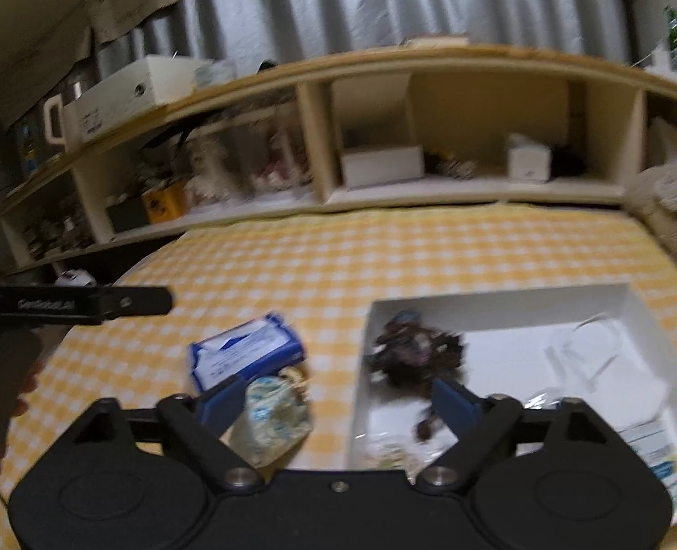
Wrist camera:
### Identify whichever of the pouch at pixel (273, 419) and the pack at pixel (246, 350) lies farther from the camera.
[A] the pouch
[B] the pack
B

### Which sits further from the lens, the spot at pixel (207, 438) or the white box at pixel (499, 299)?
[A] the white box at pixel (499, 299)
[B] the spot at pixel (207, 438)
A

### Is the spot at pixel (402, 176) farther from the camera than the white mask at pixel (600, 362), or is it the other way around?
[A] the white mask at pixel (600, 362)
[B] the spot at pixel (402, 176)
B

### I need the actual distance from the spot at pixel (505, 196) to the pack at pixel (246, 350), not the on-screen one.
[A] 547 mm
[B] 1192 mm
A

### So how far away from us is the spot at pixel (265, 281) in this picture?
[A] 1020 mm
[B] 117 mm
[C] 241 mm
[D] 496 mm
D

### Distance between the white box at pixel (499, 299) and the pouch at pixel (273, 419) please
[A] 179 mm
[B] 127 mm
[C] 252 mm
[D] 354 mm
C

